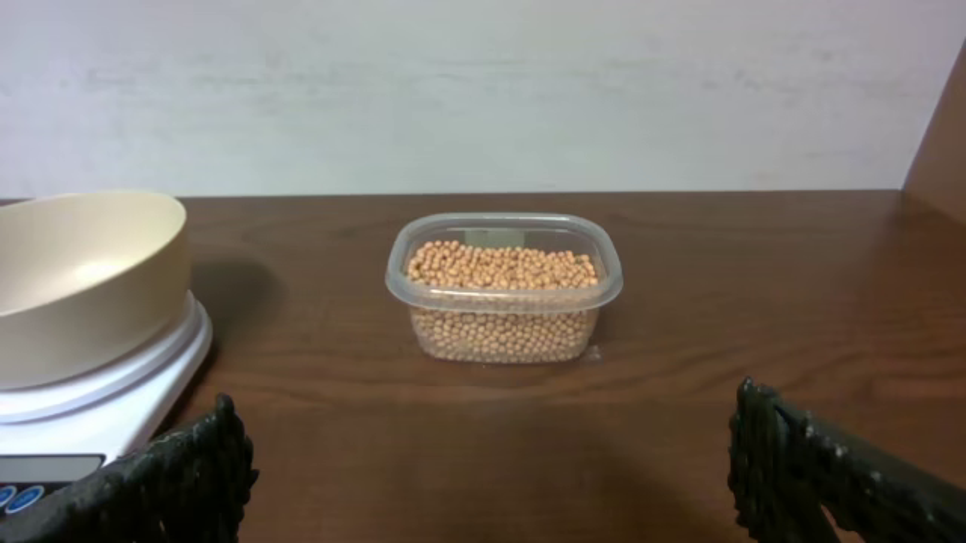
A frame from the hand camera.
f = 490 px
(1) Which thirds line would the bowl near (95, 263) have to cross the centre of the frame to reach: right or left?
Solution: right
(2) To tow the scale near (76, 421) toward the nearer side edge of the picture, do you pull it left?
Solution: yes
